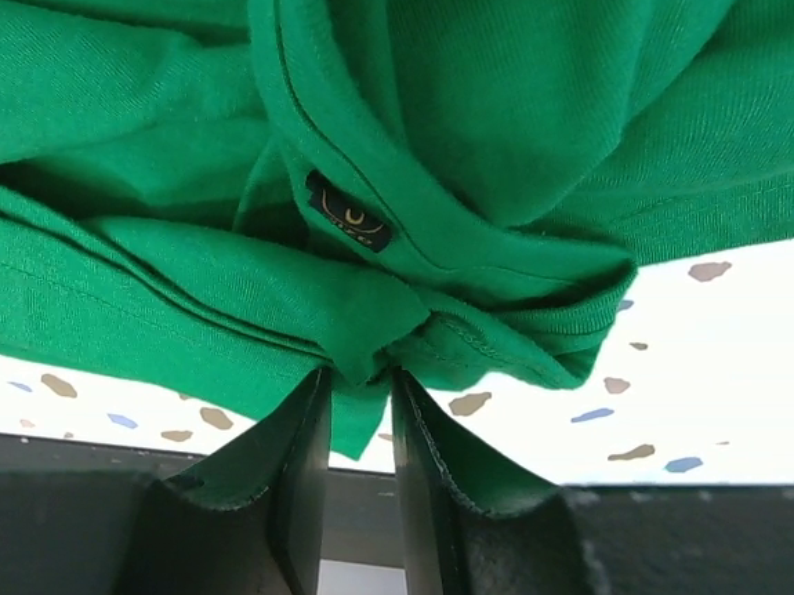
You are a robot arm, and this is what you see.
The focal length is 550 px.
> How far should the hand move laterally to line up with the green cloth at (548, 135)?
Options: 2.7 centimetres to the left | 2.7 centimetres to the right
2.7 centimetres to the right
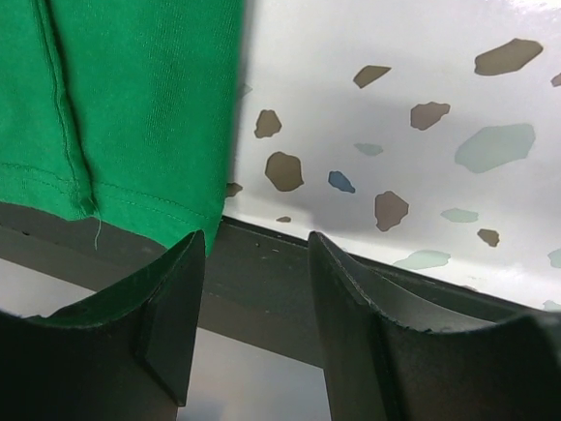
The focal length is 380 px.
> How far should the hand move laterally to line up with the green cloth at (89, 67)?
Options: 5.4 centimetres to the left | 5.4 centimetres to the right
5.4 centimetres to the left
